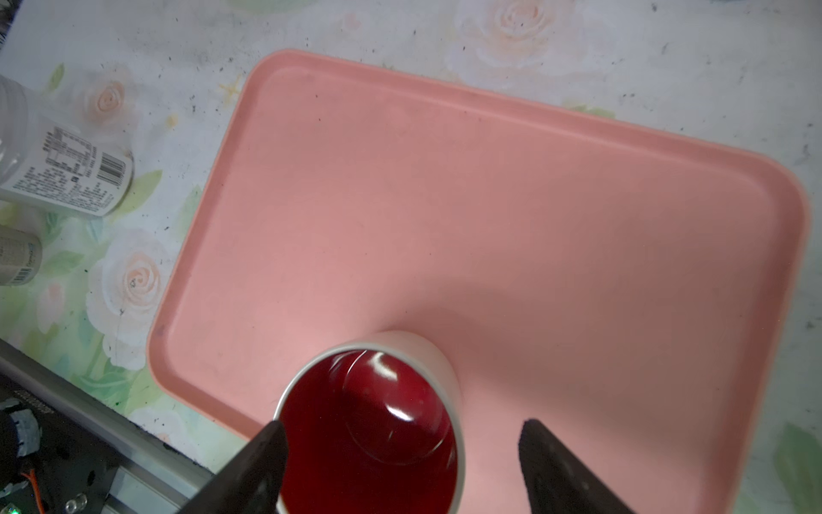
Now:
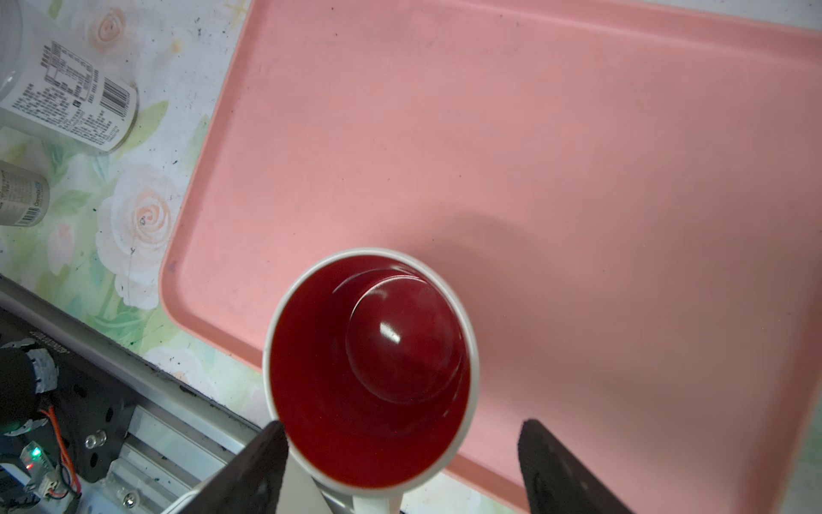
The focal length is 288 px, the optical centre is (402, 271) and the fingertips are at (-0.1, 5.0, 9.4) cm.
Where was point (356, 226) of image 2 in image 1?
[336, 296]
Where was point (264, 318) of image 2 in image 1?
[249, 383]
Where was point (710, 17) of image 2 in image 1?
[637, 129]
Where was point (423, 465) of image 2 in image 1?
out of view
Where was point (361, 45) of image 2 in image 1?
[343, 130]
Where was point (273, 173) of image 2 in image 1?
[260, 243]
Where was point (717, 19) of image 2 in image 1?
[643, 131]
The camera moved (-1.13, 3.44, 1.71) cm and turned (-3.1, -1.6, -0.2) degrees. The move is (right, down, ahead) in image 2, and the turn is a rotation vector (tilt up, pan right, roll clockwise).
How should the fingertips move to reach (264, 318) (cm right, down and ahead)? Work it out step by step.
In image 1: (249, 383)
Lens distortion: small, but non-square pixels can throw off triangulation
Depth by eye ~ 20.7 cm
Right of the camera ~ -9.9 cm
Down from the camera ~ 3.2 cm
Offset = (right, down, depth) - fingertips = (-9.9, 3.2, 20.7) - (-0.1, 5.0, 9.4) = (-9.8, -1.8, 11.3) cm
Would the fingertips close on that exact spot? no
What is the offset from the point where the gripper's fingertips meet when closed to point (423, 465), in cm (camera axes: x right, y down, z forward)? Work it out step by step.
In image 1: out of view, so can't triangulate
Depth by eye ~ 10.1 cm
Right of the camera ~ 0.7 cm
Down from the camera ~ 6.3 cm
Offset = (right, down, depth) - fingertips = (0.7, 6.3, 10.1) - (-0.1, 5.0, 9.4) = (0.8, 1.3, 0.7) cm
Would the fingertips close on that exact spot? maybe
